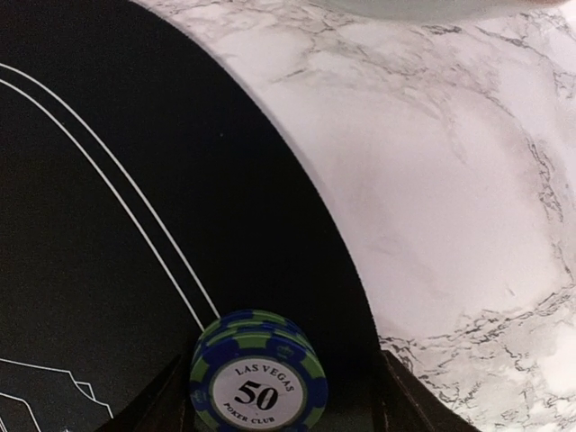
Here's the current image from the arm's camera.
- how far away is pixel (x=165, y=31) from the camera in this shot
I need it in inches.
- 3.6 in.
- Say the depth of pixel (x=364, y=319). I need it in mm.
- 96 mm.
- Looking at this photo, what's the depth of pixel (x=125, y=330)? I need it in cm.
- 9.3 cm.
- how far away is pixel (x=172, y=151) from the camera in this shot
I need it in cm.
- 9.2 cm.
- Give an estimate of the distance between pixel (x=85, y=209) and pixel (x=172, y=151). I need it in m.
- 0.037 m.
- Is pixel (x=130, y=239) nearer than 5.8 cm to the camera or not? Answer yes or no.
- No.
